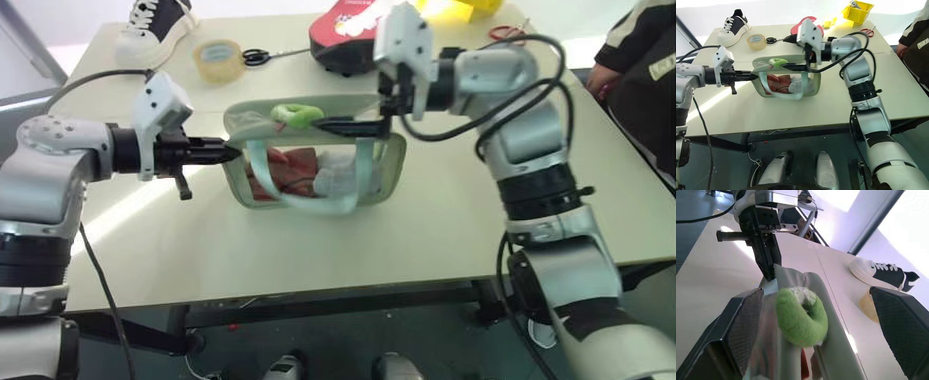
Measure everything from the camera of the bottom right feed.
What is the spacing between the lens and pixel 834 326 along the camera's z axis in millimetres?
131

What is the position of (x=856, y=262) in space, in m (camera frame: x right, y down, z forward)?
(0.224, -0.091, 0.627)

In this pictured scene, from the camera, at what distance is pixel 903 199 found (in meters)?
0.96

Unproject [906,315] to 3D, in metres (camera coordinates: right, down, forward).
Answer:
(0.046, 0.014, 0.068)

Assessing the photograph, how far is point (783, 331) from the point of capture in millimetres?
107

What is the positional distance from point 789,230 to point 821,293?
13.5 centimetres

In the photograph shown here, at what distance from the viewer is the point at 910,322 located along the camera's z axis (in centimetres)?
6.5

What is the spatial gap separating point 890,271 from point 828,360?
608 millimetres

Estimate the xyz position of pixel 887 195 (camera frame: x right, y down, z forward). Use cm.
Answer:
(58.9, -60.2, 104.9)

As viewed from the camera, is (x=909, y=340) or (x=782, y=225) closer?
(x=909, y=340)

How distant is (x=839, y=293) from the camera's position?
495 millimetres

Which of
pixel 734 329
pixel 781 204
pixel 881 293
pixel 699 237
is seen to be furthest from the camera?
pixel 699 237

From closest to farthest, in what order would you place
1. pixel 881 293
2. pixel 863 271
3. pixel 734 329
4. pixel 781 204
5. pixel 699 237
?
pixel 734 329 → pixel 881 293 → pixel 781 204 → pixel 699 237 → pixel 863 271

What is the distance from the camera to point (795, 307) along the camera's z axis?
0.352 ft

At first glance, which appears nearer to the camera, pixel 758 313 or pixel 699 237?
pixel 758 313

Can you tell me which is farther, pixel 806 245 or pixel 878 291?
pixel 806 245

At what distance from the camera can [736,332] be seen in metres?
0.06

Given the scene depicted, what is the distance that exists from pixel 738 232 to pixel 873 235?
3.726ft

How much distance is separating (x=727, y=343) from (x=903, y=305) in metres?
0.07

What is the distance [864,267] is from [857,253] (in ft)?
2.34

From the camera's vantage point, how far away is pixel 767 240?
22.8 cm

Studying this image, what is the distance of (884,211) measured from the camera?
106.1 cm
